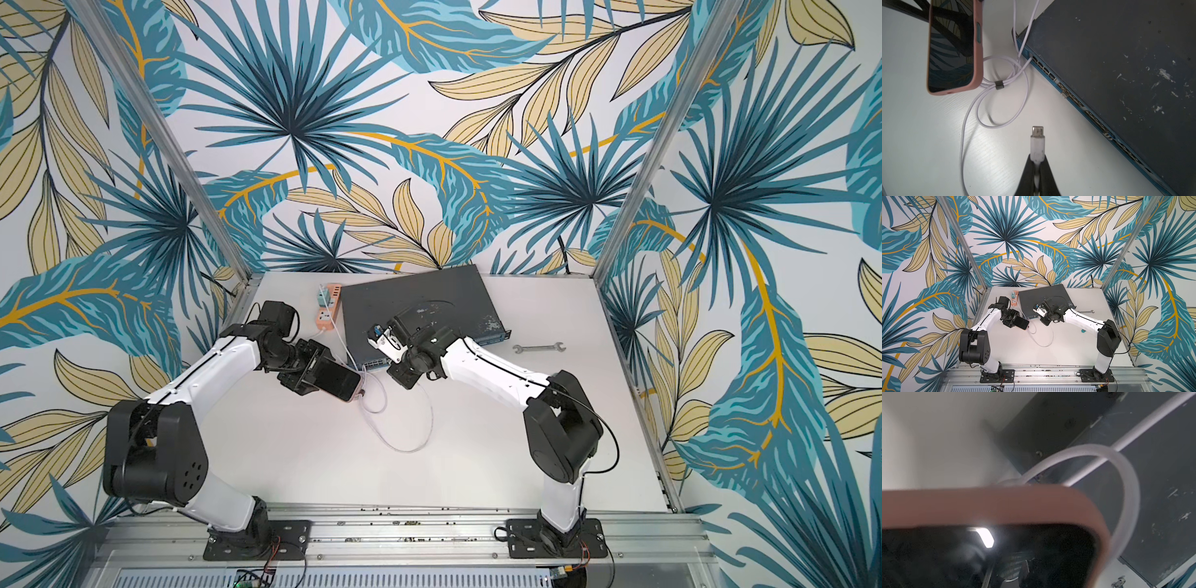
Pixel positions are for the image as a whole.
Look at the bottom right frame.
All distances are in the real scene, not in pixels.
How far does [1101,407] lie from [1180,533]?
288 mm

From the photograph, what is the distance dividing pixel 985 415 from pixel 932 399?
3.7 centimetres

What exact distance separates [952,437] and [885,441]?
0.135 ft

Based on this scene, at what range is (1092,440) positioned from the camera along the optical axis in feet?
0.538

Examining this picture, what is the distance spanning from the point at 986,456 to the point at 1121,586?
50.5 centimetres

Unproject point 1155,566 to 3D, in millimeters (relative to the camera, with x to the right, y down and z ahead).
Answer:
(145, 92, 443)

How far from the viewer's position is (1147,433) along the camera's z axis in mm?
197

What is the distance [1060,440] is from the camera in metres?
0.160

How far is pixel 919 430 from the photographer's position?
0.461 ft

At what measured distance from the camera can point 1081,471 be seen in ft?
0.547

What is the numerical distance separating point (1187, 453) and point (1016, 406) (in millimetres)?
150

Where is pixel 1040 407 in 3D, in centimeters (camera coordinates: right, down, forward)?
(0.0, -4.9, 17.3)

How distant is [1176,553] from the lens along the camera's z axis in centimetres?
45.4

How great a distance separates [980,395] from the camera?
0.496 feet

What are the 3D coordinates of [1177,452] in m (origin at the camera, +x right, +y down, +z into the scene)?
(0.099, -0.029, 0.243)

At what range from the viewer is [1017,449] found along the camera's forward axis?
0.554 ft

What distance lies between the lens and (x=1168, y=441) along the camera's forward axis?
221mm
